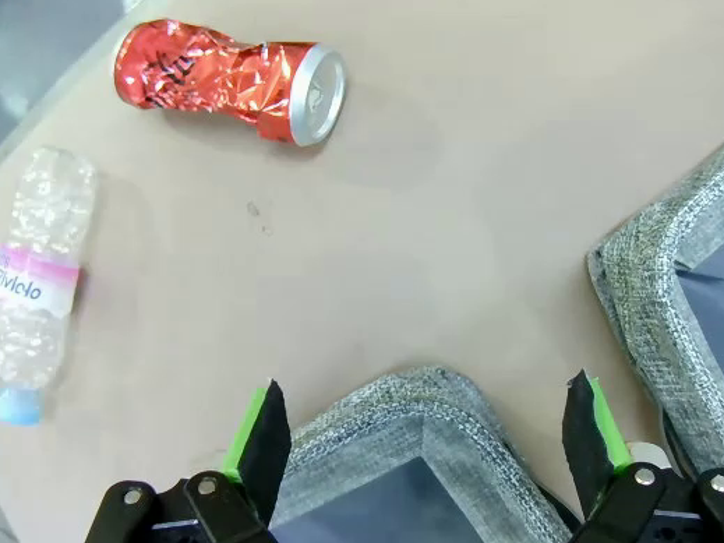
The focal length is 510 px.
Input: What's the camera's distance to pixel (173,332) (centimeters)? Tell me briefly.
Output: It's 27.0 centimeters away.
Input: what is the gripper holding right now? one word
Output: Nothing
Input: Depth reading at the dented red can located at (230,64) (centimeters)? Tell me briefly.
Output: Its depth is about 22.7 centimeters.
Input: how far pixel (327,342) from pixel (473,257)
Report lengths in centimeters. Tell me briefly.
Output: I get 8.3 centimeters.
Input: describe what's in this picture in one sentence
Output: A crumpled red can and a clear plastic bottle with a blue cap lie on a pale beige surface, with two grey fabric-edged bins and black and green gripper fingers in the foreground.
